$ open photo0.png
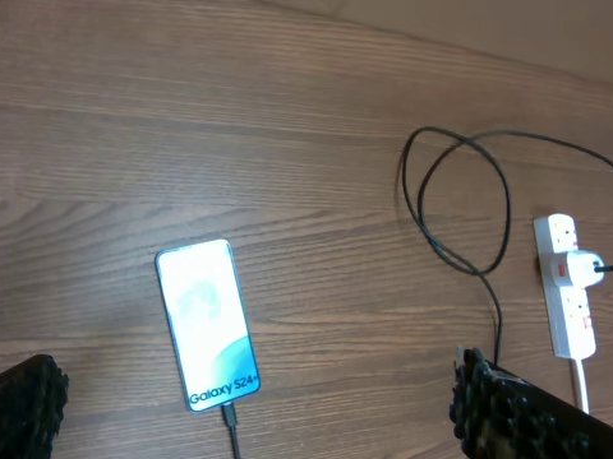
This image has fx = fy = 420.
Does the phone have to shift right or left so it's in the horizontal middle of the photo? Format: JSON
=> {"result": "right"}
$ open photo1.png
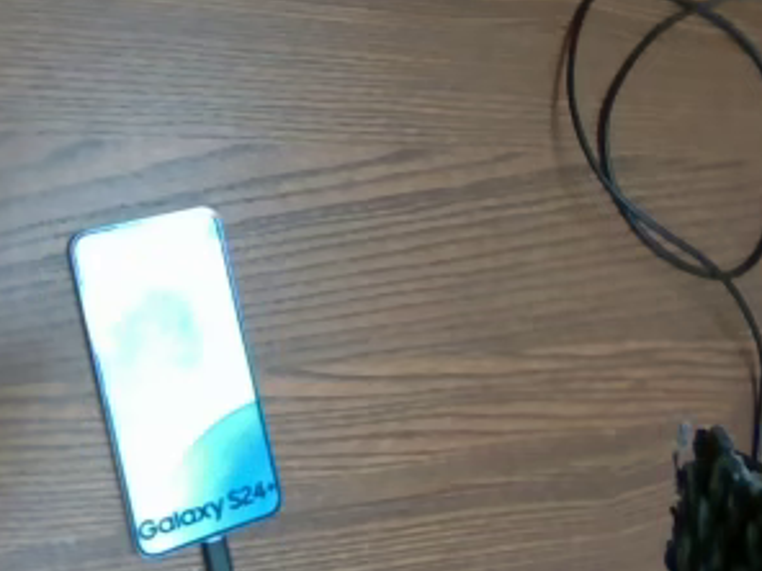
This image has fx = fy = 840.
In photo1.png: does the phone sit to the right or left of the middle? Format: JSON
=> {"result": "left"}
